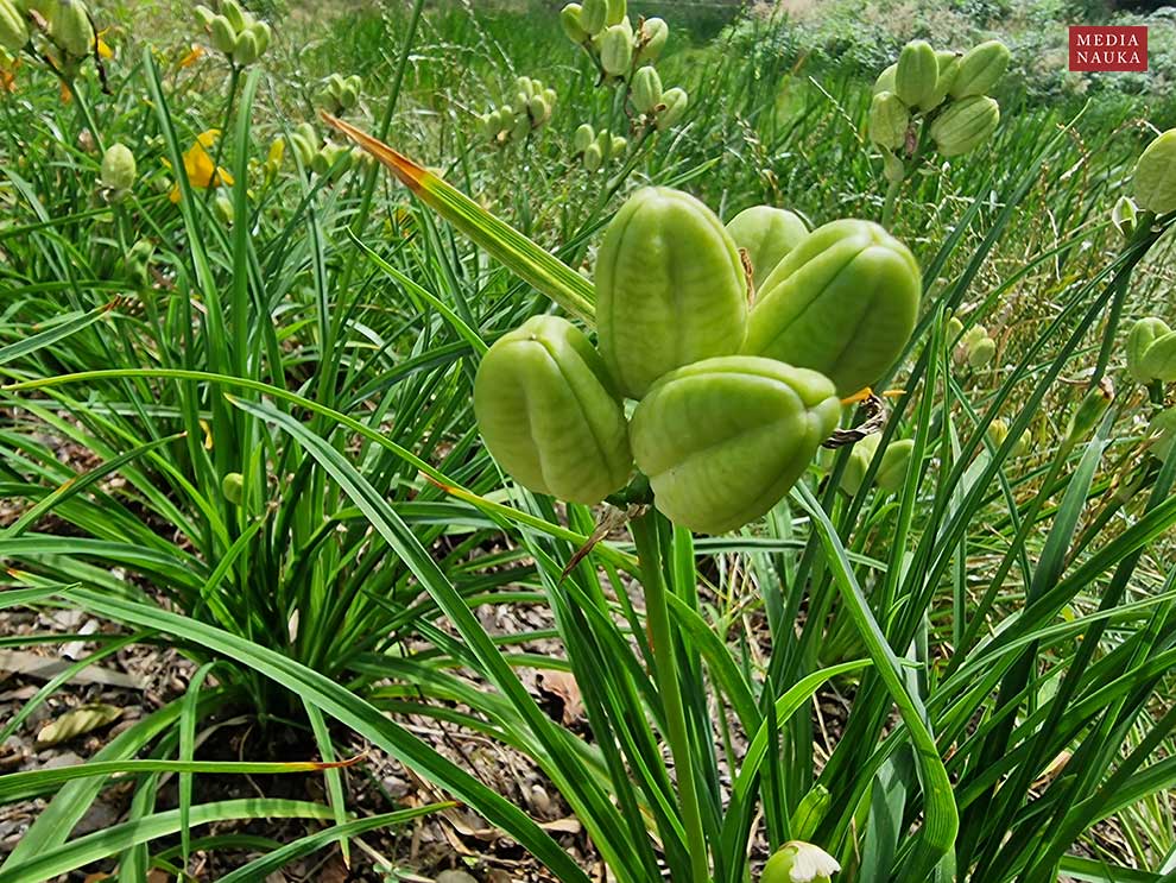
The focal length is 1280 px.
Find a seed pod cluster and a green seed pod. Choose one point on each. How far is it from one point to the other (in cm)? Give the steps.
Seed pod cluster: pixel (699, 359), depth ~ 17.6 cm
Green seed pod: pixel (666, 289), depth ~ 17.1 cm
Difference in the image plane ~ 1.0 cm
Depth difference = 17.6 - 17.1 = 0.5 cm
Straight-line distance = sqrt(difference in the image plane**2 + depth difference**2) = sqrt(1.0**2 + 0.5**2) = 1.1 cm
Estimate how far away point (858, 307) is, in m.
0.17
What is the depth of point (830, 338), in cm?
17.1
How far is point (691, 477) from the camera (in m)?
0.17
